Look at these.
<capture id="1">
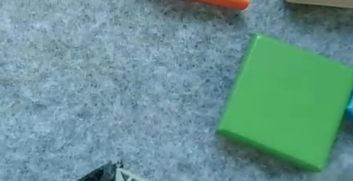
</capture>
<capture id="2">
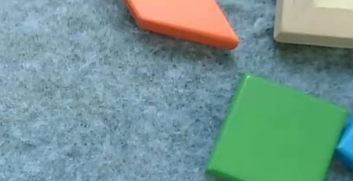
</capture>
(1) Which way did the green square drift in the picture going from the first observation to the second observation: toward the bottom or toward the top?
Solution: Toward the bottom.
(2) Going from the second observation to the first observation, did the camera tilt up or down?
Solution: Down.
